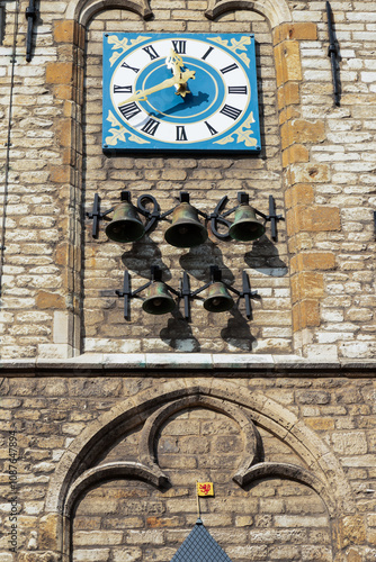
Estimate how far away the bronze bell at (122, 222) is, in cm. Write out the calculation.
Endpoints: (124, 201), (124, 243)
Physical span ~ 29.7 cm
Apparent span = 243 - 201 = 42 px
Focal length ~ 2300 px
Distance = focal length * physical span / apparent span = 2300 * 29.7 / 42 = 1626.4 cm
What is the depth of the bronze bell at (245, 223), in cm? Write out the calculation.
Endpoints: (246, 204), (246, 241)
Physical span ~ 27.0 cm
Apparent span = 241 - 204 = 37 px
Distance = focal length * physical span / apparent span = 2300 * 27.0 / 37 = 1678.4 cm
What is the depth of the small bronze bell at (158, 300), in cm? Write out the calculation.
Endpoints: (142, 304), (175, 304)
Physical span ~ 23.4 cm
Apparent span = 175 - 142 = 33 px
Distance = focal length * physical span / apparent span = 2300 * 23.4 / 33 = 1630.9 cm
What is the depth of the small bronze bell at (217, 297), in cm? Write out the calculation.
Endpoints: (218, 281), (218, 312)
Physical span ~ 21.7 cm
Apparent span = 312 - 281 = 31 px
Distance = focal length * physical span / apparent span = 2300 * 21.7 / 31 = 1610.0 cm
